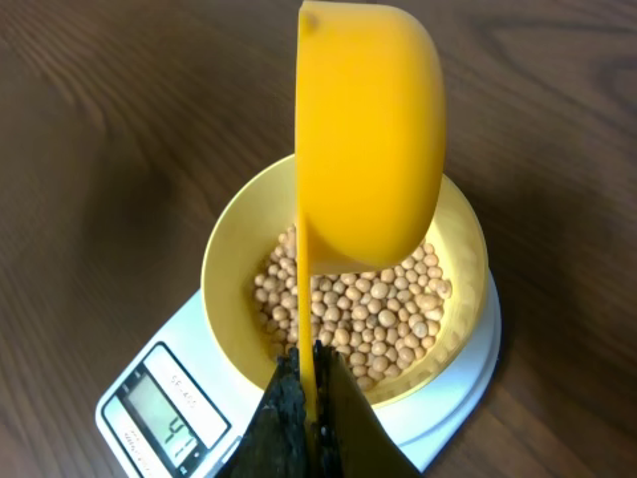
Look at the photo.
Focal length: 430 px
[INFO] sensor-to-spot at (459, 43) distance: 32.7cm
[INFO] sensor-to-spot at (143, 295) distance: 28.9cm
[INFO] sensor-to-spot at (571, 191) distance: 26.0cm
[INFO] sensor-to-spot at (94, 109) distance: 38.4cm
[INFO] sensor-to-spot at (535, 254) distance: 24.9cm
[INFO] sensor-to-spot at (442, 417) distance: 19.0cm
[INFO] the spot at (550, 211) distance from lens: 25.8cm
